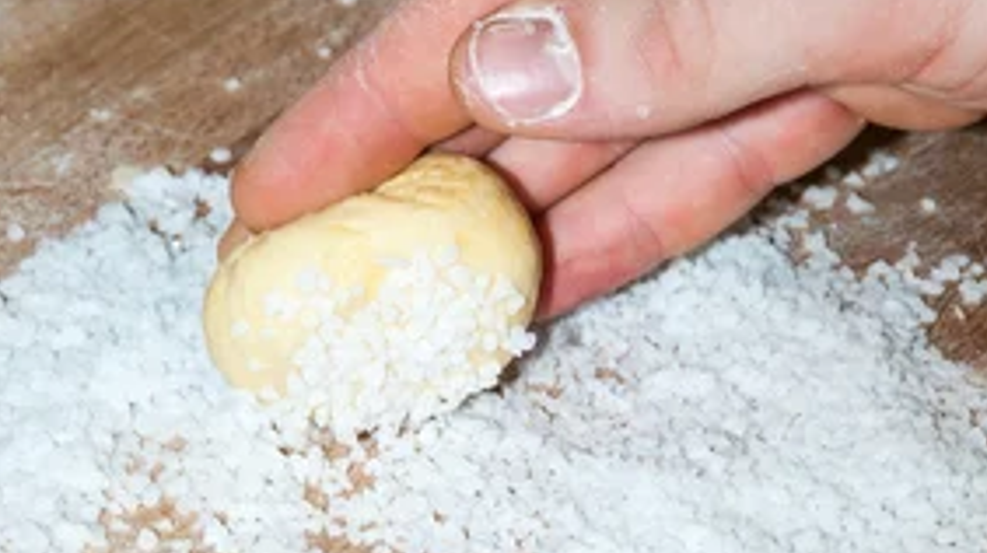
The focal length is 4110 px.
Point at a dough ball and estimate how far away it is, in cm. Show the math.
Location: (383, 299)
Opposite edges: (215, 362), (537, 239)
Size in pixels = √((537 - 215)² + (362 - 239)²) = 345 px
True size ≈ 4.9 cm
Depth = focal length · true size / size in pixels = 4110 · 4.9 / 345 = 58.4 cm
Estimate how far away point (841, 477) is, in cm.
58.7
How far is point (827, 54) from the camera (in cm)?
57.0
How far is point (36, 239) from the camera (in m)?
0.628
